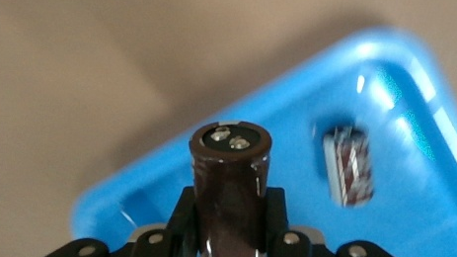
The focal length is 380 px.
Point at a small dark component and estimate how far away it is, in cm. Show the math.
Position in the image: (348, 166)
Edge pixels: (343, 125), (352, 205)
Apparent size = √((352 - 343)² + (205 - 125)²) = 81 px
Actual size ≈ 5.2 cm
Distance = focal length × actual size / apparent size = 380 × 5.2 / 81 = 24.4 cm
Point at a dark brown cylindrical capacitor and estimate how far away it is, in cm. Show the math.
Position in the image: (230, 198)
Edge pixels: (196, 209), (265, 209)
Apparent size = 265 - 196 = 69 px
Actual size ≈ 2.5 cm
Distance = focal length × actual size / apparent size = 380 × 2.5 / 69 = 13.8 cm
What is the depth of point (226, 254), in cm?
13.9
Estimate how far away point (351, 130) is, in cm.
24.9
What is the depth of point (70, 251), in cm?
11.0
